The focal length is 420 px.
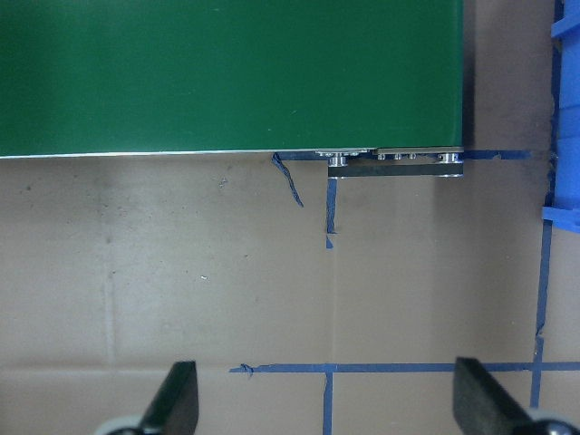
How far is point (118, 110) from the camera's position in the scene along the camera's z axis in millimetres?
380

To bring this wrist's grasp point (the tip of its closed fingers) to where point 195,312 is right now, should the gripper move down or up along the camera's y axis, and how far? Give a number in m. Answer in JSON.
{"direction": "down", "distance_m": 0.048}

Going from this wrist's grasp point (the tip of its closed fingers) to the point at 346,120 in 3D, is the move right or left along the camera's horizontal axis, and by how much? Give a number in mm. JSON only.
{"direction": "right", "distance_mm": 38}

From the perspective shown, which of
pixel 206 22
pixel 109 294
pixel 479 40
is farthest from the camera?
pixel 109 294

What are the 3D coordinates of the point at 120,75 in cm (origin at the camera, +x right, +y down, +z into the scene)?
(-15.3, -12.7, 37.7)

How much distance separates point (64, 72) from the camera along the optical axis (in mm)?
377

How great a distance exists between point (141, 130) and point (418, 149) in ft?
0.82

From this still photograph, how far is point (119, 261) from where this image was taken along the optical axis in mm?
464

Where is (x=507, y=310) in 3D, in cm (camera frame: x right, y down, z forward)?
(24.1, 10.4, 46.9)

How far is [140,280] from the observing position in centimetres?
46.6

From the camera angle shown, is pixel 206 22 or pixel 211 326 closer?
pixel 206 22

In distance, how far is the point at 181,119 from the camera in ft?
1.25

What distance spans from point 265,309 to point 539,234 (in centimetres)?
31.3

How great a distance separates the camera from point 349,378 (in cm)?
47.7

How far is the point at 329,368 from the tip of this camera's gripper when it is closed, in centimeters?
33.6

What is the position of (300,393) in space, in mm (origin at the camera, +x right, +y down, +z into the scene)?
(10, 201, 480)

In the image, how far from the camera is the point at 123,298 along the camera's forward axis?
46.9 centimetres

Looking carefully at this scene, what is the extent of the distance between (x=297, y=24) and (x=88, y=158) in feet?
0.85

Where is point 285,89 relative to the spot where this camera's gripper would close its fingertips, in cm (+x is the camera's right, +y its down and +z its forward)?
(-1.7, -17.3, 21.8)

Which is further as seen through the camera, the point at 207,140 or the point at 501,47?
the point at 501,47

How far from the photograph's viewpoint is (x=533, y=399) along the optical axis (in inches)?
18.89

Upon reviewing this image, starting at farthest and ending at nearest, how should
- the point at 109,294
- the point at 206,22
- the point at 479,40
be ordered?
the point at 109,294 → the point at 479,40 → the point at 206,22

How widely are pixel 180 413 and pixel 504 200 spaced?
1.410 ft

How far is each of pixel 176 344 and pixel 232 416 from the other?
105 mm

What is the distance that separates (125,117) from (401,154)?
0.825 ft

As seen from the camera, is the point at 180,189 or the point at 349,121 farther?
the point at 180,189

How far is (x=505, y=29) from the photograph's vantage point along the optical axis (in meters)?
0.44
